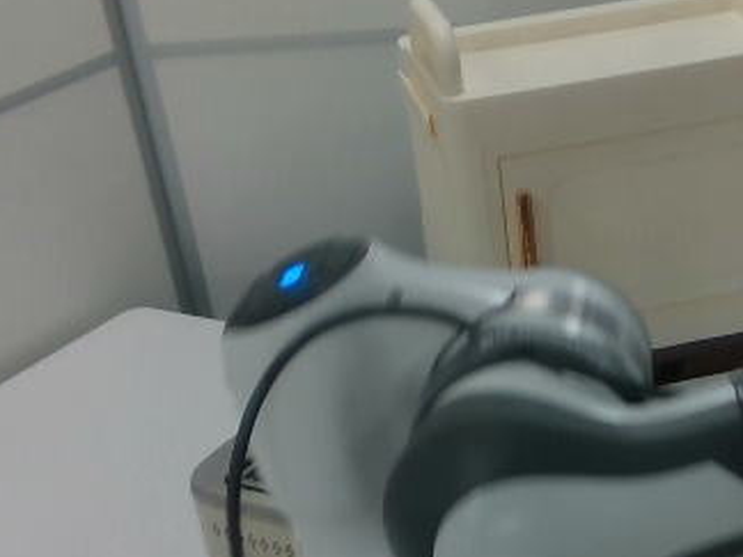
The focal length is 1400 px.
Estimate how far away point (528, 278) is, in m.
0.59
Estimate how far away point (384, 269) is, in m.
0.57
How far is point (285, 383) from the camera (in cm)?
56.4
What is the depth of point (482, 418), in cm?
49.8
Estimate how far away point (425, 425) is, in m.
0.52
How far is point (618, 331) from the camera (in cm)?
57.6
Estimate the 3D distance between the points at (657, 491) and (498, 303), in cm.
12.5
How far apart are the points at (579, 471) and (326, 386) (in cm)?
13.0
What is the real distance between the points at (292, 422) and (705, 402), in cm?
17.7
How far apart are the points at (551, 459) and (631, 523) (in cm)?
3.7
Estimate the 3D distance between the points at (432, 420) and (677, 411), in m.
0.09
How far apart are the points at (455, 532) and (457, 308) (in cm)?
11.8
